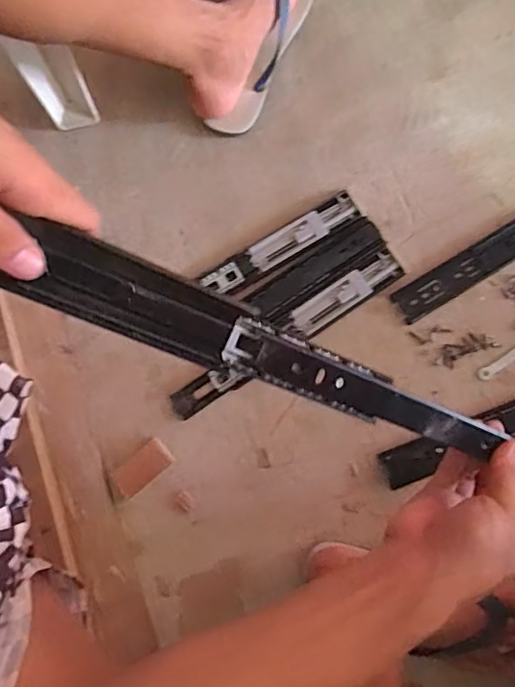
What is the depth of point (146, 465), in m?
0.64
